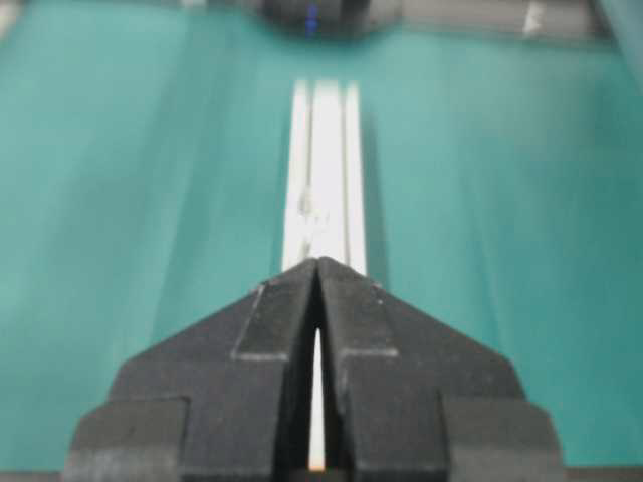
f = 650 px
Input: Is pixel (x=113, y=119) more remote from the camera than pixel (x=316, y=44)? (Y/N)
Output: N.
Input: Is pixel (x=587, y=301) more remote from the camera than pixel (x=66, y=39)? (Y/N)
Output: N.
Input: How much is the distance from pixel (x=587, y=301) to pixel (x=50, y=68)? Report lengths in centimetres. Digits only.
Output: 48.4
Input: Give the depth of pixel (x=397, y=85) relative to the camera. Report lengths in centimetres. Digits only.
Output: 60.9
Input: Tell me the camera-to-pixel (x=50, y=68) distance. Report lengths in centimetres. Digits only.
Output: 57.2
